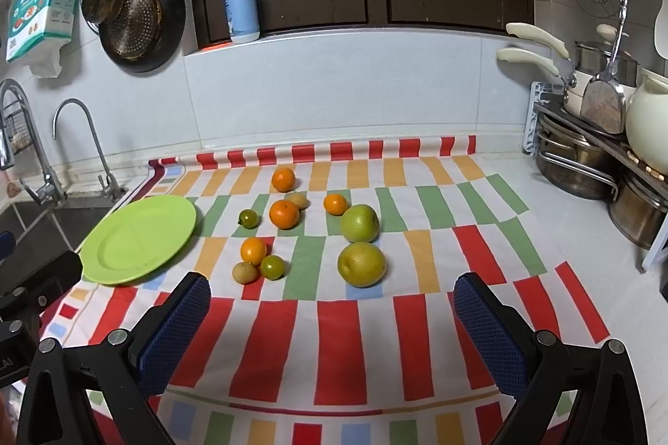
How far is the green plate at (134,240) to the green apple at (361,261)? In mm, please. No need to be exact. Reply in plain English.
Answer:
Straight-line distance, the green plate at (134,240) to the green apple at (361,261): 359 mm.
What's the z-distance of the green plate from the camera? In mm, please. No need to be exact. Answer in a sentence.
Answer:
From where the picture was taken, the green plate is about 391 mm away.
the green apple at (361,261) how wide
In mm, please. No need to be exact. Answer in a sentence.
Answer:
In reality, the green apple at (361,261) is 49 mm wide.
